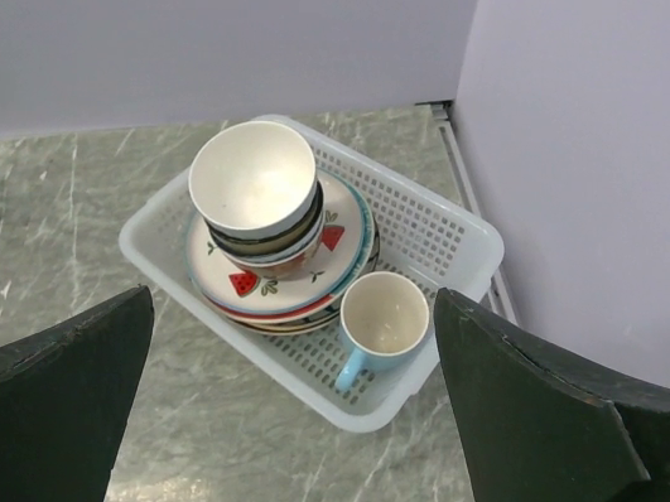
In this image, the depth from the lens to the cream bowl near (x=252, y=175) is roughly 18.3 inches.
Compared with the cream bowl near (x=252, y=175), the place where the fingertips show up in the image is lower.
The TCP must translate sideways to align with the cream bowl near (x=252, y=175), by 1.9 inches to the left.
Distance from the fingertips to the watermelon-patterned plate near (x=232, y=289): 15.5 inches.
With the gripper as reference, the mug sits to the right.
